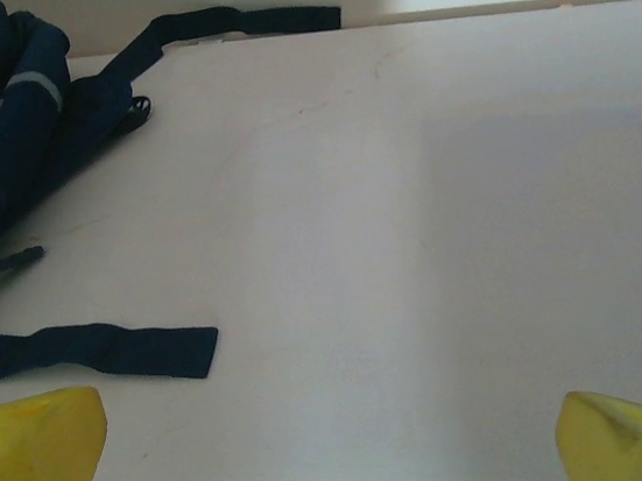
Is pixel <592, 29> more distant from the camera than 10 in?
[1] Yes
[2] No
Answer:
[1]
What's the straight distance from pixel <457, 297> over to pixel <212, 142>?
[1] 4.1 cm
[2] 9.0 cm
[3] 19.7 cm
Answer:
[3]
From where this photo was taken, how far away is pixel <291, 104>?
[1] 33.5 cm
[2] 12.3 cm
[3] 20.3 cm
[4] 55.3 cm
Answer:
[1]
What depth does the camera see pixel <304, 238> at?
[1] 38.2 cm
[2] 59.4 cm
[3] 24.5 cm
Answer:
[3]
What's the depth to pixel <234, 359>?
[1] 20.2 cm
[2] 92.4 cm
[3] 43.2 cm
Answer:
[1]
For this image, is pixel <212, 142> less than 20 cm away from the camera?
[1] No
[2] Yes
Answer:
[1]
